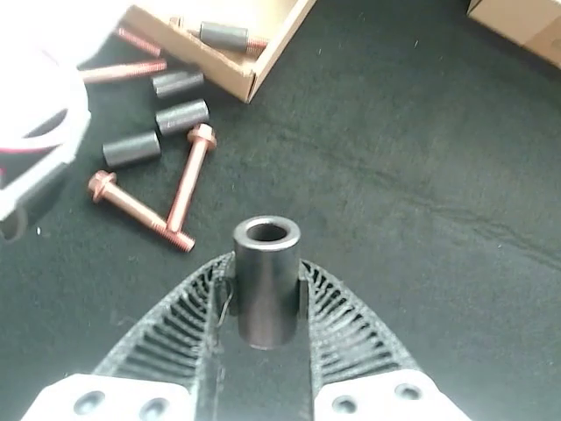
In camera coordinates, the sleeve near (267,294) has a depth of 11.9 centimeters.
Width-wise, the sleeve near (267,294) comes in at 2.0 centimeters.
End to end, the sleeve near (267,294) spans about 4.3 centimeters.
